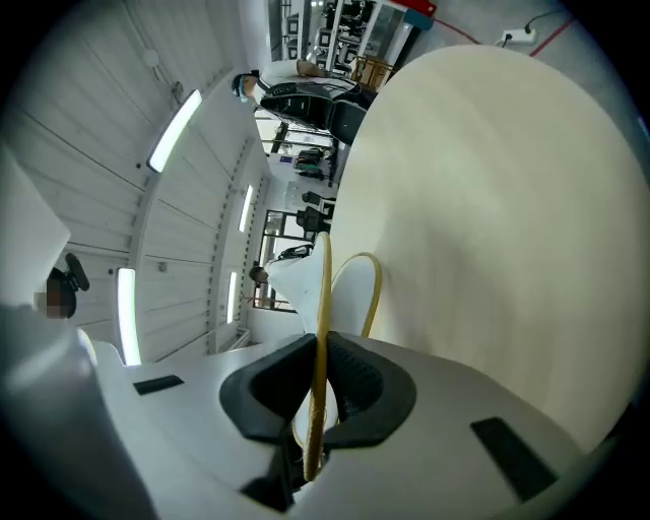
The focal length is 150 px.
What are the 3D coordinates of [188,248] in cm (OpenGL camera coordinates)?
(-227.0, 15.9, -212.5)

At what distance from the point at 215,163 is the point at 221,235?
1521 millimetres

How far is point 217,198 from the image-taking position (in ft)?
9.089

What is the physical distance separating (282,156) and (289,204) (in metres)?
2.123

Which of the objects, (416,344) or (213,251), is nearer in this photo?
(416,344)

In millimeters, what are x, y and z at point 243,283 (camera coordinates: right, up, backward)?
(-2649, -883, -4807)

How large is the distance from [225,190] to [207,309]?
2694 mm

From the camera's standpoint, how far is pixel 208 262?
2.788 m

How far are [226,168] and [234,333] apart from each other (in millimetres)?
4728

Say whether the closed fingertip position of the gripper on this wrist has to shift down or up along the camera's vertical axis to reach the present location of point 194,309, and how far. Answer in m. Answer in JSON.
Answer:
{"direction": "down", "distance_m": 0.936}

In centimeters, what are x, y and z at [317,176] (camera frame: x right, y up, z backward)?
(-16.7, 295.7, -518.6)

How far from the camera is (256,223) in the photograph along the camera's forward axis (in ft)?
16.060

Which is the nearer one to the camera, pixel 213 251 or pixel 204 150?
pixel 204 150

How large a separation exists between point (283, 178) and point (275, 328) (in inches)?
208.73

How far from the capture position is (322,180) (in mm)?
5234

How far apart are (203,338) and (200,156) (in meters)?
3.569

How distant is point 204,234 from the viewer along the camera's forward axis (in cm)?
254.2

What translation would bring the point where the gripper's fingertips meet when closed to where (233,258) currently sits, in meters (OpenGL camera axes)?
(-2.460, 0.031, -3.815)

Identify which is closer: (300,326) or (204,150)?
(204,150)

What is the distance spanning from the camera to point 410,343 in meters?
0.143

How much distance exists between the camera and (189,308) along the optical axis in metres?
2.212

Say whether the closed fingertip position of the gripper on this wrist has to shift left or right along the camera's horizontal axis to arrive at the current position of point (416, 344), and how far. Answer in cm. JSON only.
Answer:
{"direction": "right", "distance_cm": 10.7}

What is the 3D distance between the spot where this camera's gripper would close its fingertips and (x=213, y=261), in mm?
3714

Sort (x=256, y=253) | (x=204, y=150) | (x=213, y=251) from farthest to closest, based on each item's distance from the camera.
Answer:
(x=256, y=253) > (x=213, y=251) > (x=204, y=150)

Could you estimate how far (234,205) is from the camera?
318.2cm

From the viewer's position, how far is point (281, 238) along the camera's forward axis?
5152 millimetres

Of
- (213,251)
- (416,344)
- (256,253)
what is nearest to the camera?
(416,344)
